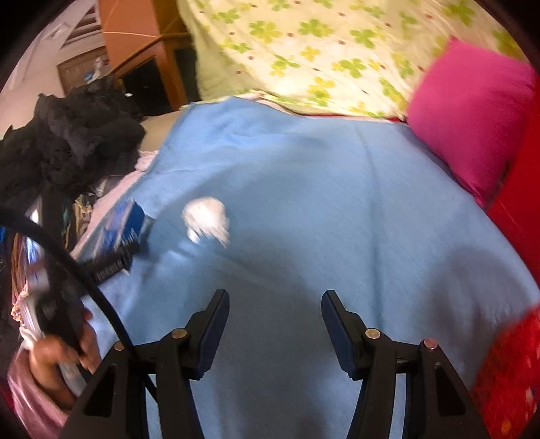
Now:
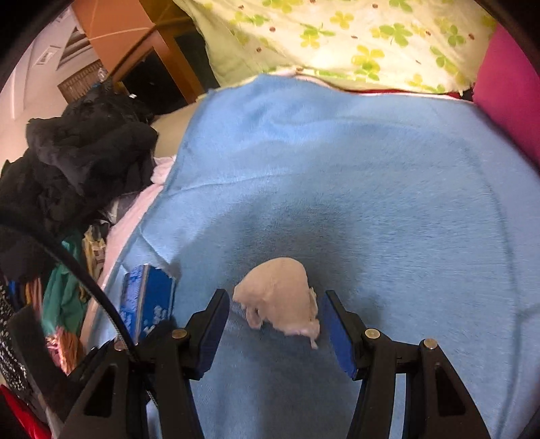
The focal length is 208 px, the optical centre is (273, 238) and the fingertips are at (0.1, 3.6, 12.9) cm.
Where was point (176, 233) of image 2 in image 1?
[153, 197]
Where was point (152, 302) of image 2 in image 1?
[129, 226]
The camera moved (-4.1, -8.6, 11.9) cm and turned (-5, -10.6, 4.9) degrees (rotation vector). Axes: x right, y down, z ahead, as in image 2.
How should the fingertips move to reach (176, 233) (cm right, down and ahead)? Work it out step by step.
In image 1: (153, 197)
Lens distortion: too large to triangulate
Depth ≈ 26.2 cm
Right of the camera ≈ -13.2 cm
Down from the camera ≈ -0.7 cm
Offset = (right, down, depth) - fingertips = (-13.2, -0.7, 26.2) - (0.1, 3.6, 12.9) = (-13.3, -4.3, 13.3) cm
Between the fingers? no
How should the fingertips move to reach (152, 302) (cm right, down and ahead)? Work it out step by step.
In image 1: (129, 226)
Lens distortion: too large to triangulate
Depth ≈ 15.9 cm
Right of the camera ≈ -11.0 cm
Down from the camera ≈ 5.8 cm
Offset = (right, down, depth) - fingertips = (-11.0, 5.8, 15.9) - (0.1, 3.6, 12.9) = (-11.1, 2.2, 3.0) cm
Between the fingers? no
